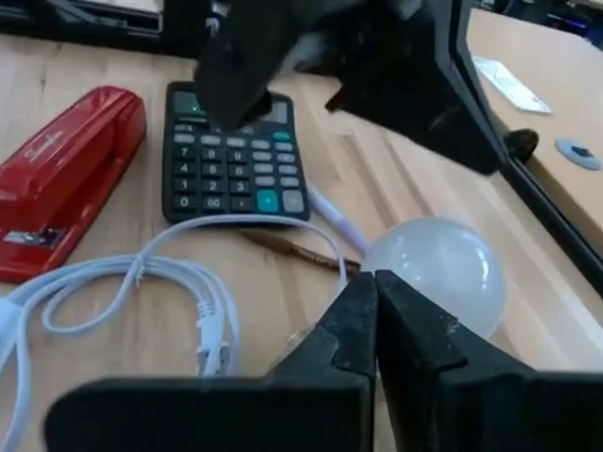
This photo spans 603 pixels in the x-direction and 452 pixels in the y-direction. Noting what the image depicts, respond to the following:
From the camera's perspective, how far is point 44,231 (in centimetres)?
28.0

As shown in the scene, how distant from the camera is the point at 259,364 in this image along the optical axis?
260mm

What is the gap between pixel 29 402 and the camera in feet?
0.73

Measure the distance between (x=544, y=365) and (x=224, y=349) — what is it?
9.72 inches

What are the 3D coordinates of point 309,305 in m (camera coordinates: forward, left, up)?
(0.299, -0.007, -0.058)

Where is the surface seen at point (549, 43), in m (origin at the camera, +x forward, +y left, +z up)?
(1.009, -0.648, 0.478)

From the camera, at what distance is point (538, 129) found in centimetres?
60.5

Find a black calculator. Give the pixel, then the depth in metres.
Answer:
(231, 158), 0.358 metres

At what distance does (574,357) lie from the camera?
317mm

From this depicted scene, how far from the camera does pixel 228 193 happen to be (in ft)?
1.11

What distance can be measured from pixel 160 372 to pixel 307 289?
11.3 cm

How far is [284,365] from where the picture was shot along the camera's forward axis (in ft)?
0.20

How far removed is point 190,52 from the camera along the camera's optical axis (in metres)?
0.51

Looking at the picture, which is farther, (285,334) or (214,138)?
(214,138)

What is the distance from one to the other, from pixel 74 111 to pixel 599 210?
569mm

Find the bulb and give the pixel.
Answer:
(435, 271)

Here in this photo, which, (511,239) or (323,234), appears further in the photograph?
(511,239)

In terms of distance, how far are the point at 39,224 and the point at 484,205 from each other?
15.82 inches

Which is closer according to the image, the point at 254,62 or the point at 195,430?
the point at 195,430
